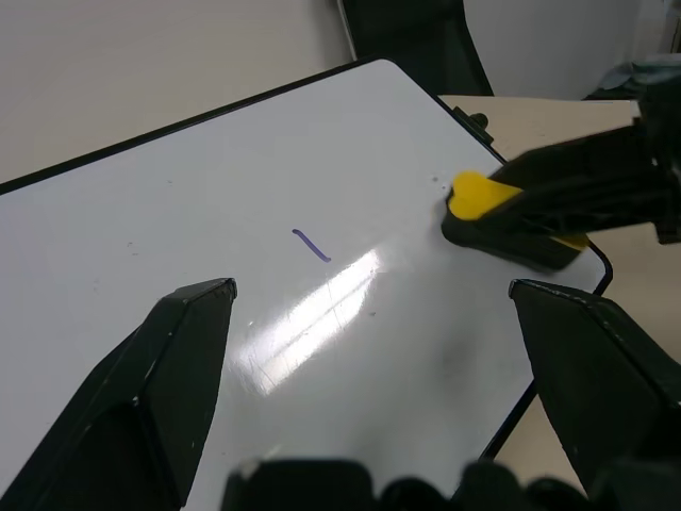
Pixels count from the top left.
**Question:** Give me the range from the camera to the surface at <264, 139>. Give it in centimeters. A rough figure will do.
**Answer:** ~21 centimeters

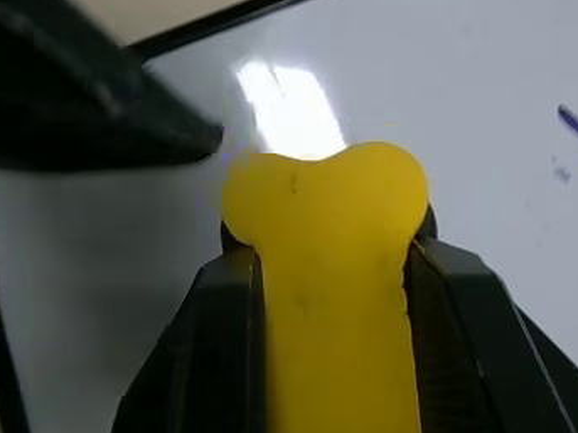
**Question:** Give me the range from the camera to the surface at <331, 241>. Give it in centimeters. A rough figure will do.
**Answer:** ~10 centimeters

